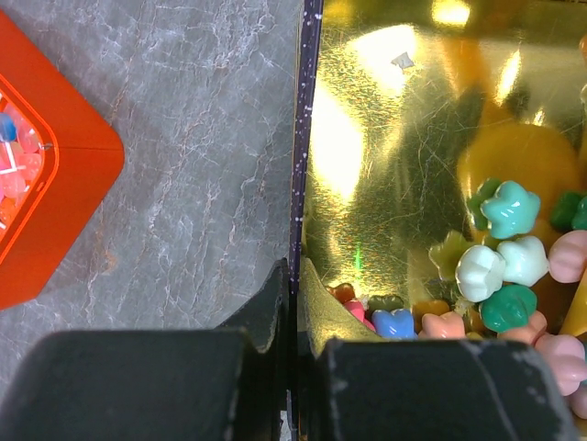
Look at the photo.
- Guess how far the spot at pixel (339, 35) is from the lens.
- About 0.181m
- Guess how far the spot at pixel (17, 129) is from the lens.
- About 0.269m
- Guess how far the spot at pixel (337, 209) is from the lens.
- About 0.194m
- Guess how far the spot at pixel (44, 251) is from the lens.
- About 0.263m
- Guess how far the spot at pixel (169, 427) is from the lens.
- About 0.029m
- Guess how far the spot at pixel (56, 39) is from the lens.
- About 0.261m
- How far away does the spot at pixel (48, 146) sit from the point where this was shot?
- About 0.205m
